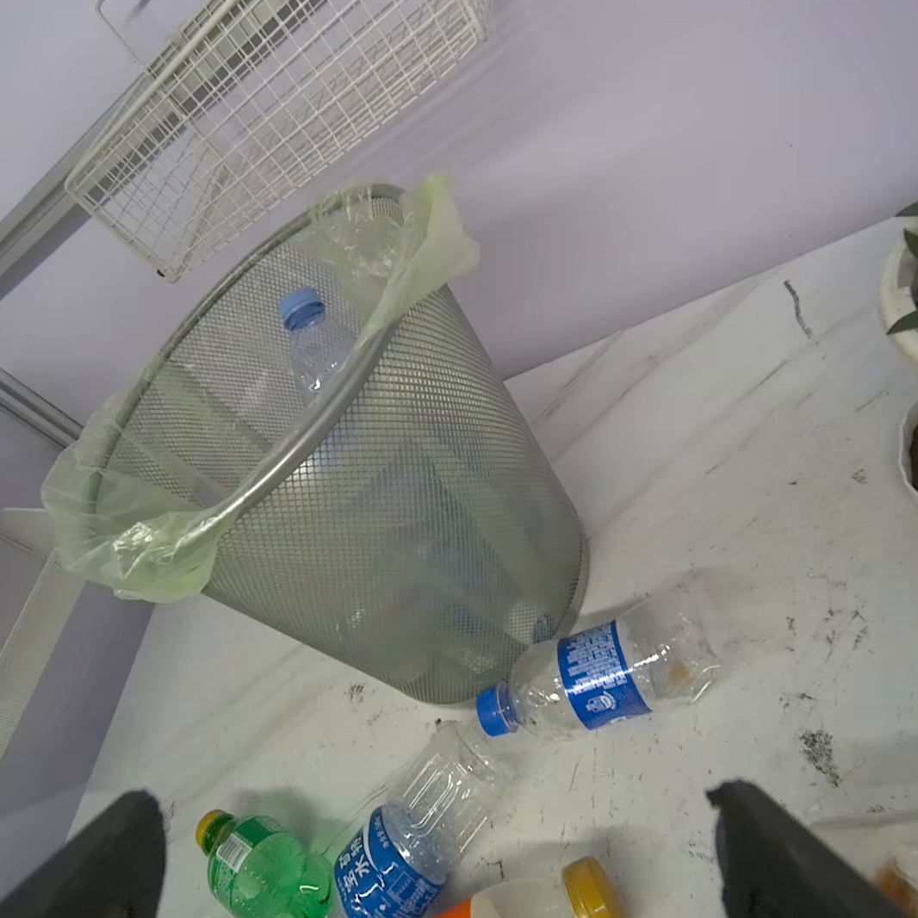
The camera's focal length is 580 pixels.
Query: When handing tools across in bottom-to-top image order, which of the blue-capped bottle at (633, 666) or the green bottle at (265, 874) passes over first?
Result: the green bottle
Query: If a horizontal line sweeps up the photo from its bottom edge, which would it touch first, the green bottle at (265, 874) or the blue-capped bottle at (633, 666)?
Result: the green bottle
Query: Should I tell a person facing the camera to turn to their left from the green bottle at (265, 874) to find the blue-capped bottle at (633, 666)?
Result: yes
Query: Going left to right through the image, is the green bottle at (265, 874) the first of the blue-capped bottle at (633, 666) and the green bottle at (265, 874) you would count?
Result: yes
